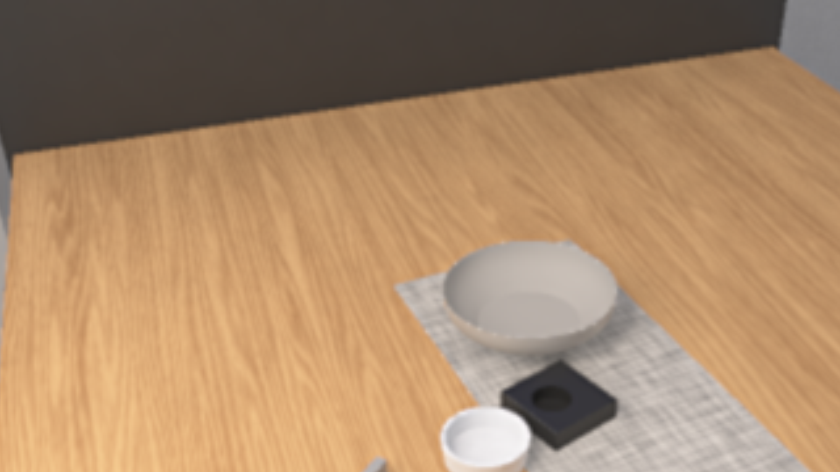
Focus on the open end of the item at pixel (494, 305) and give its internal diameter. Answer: About 0.161 m
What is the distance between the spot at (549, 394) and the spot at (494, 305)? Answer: About 0.153 m
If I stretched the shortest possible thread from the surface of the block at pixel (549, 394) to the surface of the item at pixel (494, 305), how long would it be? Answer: About 0.009 m
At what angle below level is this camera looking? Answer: About 31°
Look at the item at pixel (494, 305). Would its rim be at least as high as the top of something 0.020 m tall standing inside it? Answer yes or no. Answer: Yes
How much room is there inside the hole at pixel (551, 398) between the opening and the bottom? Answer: About 0.014 m
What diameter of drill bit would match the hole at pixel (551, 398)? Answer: About 0.035 m
